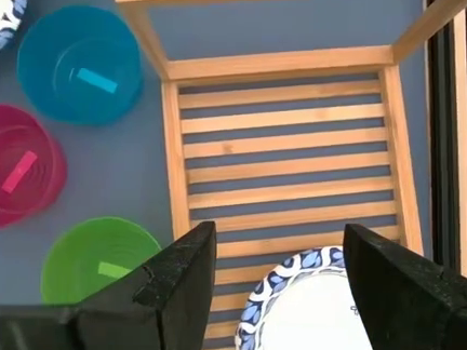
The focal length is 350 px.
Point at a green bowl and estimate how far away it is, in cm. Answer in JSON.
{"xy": [108, 245], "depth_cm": 35.5}
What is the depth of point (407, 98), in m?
0.38
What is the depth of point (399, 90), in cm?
36.6
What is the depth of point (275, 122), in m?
0.37
